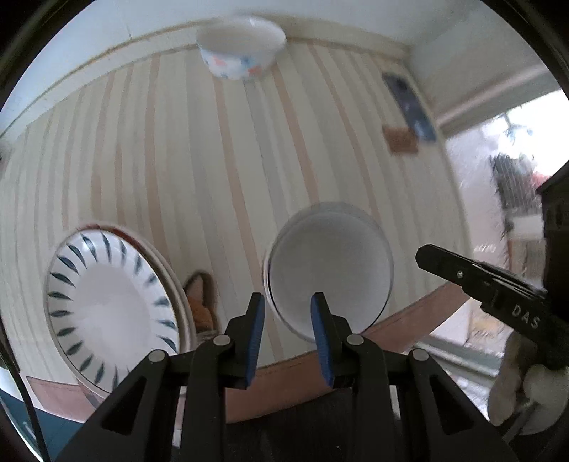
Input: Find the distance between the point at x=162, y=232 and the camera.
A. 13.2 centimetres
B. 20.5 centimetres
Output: B.
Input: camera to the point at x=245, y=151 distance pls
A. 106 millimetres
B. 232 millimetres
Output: B.
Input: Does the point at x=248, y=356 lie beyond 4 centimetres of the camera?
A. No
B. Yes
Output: B.
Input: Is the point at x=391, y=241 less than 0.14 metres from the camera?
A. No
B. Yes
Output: A.
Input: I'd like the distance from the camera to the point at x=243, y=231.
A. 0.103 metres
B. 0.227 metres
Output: B.
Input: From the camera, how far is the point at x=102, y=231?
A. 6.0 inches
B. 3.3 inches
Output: A.
